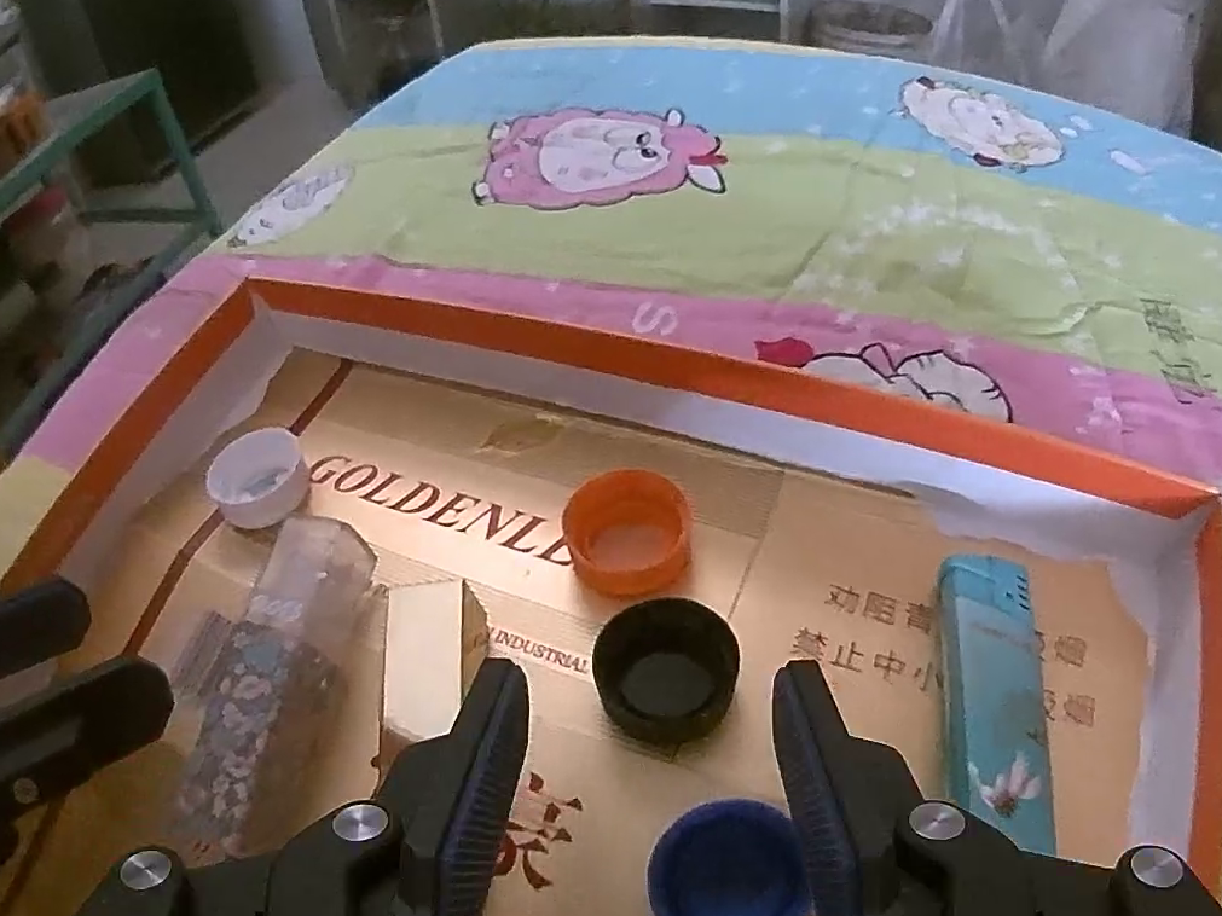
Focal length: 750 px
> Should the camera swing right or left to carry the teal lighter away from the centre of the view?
left
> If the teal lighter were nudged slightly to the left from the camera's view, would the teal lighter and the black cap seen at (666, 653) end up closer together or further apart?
closer together
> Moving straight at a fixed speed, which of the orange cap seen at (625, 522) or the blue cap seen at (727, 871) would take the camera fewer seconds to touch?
the blue cap
